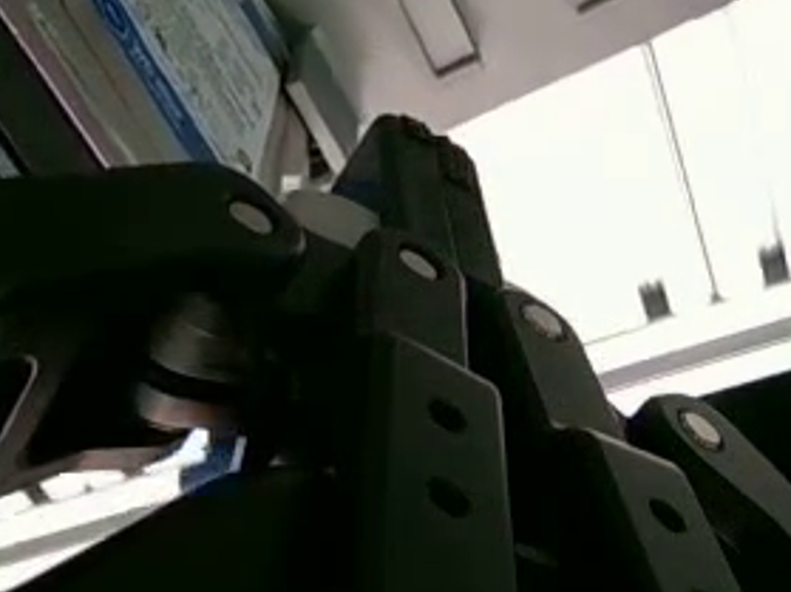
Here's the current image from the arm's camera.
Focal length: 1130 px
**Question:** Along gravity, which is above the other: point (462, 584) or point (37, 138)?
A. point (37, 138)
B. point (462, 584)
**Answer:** B

